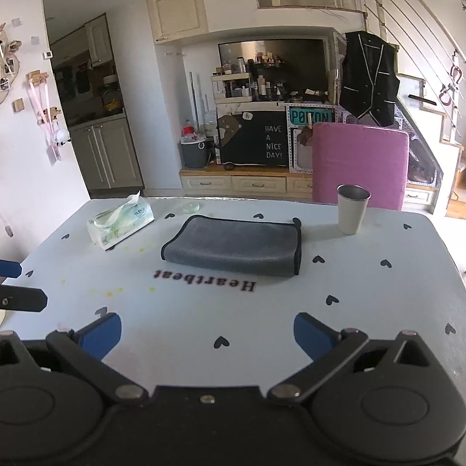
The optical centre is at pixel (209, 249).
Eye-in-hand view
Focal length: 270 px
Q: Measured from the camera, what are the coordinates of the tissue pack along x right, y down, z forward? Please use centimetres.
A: -25.3, -6.1, 66.9
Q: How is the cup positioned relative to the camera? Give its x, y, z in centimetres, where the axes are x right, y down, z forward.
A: 33.7, -13.1, 57.7
